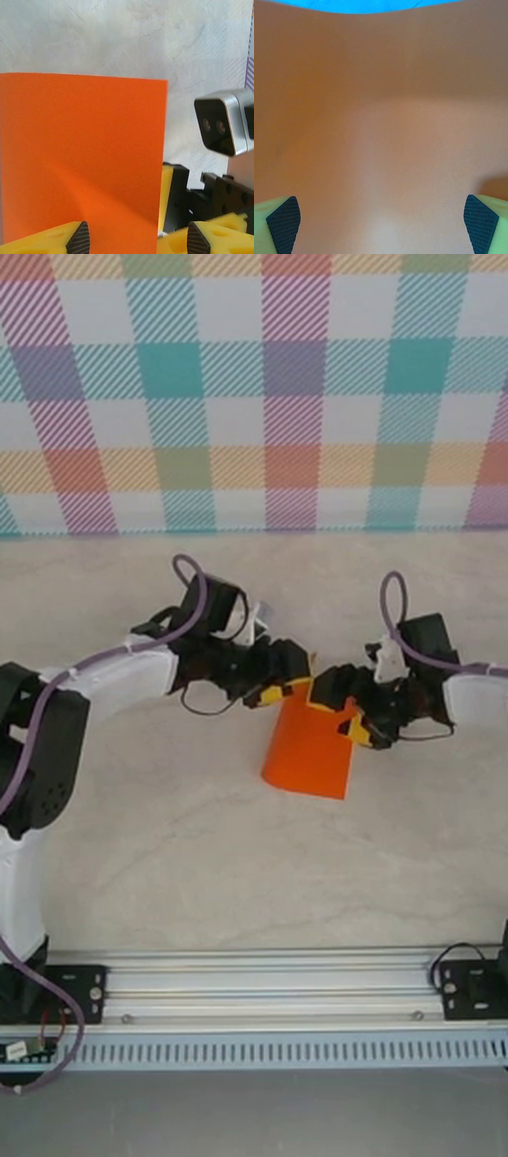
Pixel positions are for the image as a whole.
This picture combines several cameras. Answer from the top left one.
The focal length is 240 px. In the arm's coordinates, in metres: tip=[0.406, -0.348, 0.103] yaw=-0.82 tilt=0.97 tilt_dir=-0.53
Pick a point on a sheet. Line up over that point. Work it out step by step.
Sheet: at (79, 155)
Where the gripper would land: (118, 225)
Gap right in the image ≈ -0.006 m
Gap up in the image ≈ 0.029 m
Image right, in the arm's axes = (cos(yaw), sin(yaw)) = (cos(-0.82), sin(-0.82)) = (0.682, -0.731)
Image up, in the arm's axes = (-sin(yaw), cos(yaw)) = (0.731, 0.682)
Move = gap right · image right + gap up · image up = -0.006 · (0.682, -0.731) + 0.029 · (0.731, 0.682) = (0.017, 0.024) m
Goal = tip + move = (0.406, -0.348) + (0.017, 0.024) = (0.423, -0.324) m
Length of the move = √(0.017² + 0.024²) = 0.029 m
Lined up before the move (within 0.02 m)? 0.029 ≥ 0.02, so no
